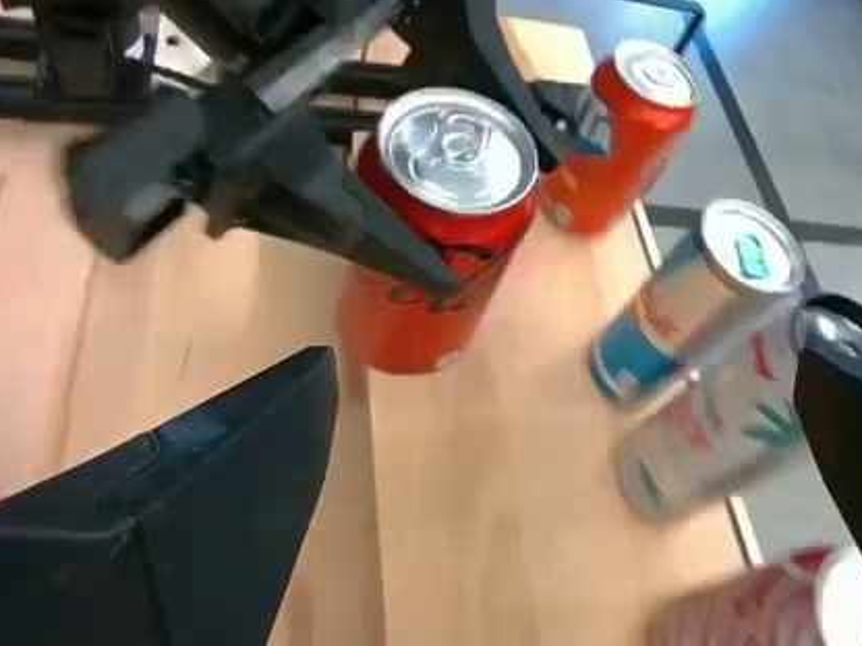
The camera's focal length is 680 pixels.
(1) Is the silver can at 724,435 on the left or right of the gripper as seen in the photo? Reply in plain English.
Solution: Right!
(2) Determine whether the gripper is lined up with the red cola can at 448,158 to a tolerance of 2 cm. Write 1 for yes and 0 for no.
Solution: 0
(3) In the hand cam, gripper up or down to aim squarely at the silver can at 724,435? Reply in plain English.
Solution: Move the hand down.
